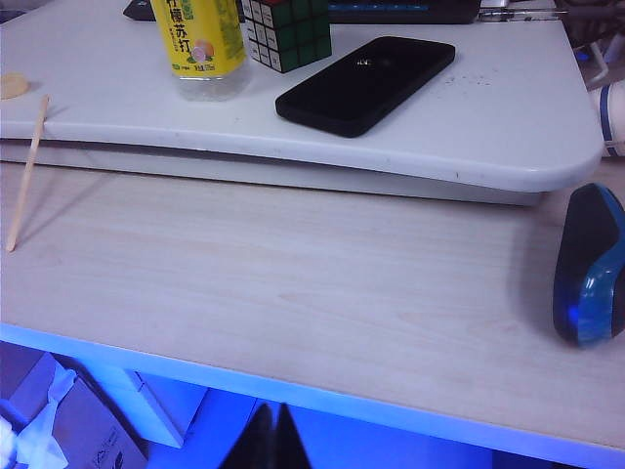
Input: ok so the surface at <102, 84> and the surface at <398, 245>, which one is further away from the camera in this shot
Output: surface at <102, 84>
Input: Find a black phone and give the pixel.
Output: <366, 82>
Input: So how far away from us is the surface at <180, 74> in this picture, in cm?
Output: 37.0
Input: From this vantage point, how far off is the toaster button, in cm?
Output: no toaster button visible
